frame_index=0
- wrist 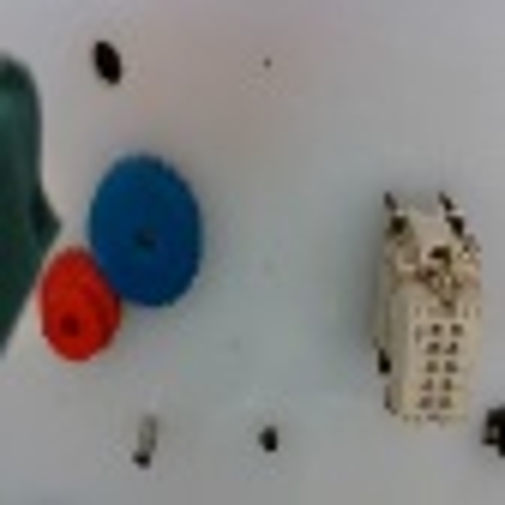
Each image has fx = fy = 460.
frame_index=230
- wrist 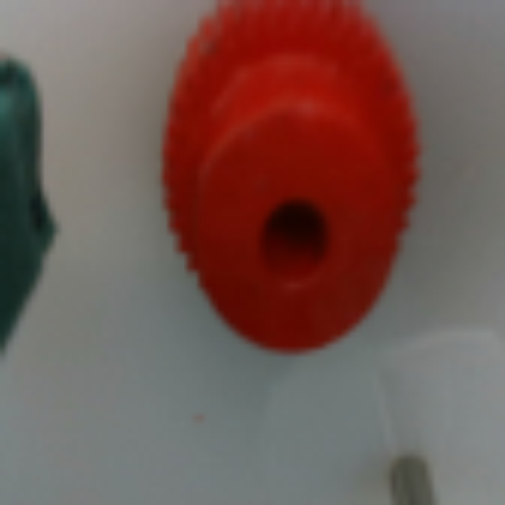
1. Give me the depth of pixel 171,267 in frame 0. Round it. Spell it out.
thirty-three centimetres
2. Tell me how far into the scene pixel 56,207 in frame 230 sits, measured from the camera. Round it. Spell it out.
twenty-five centimetres
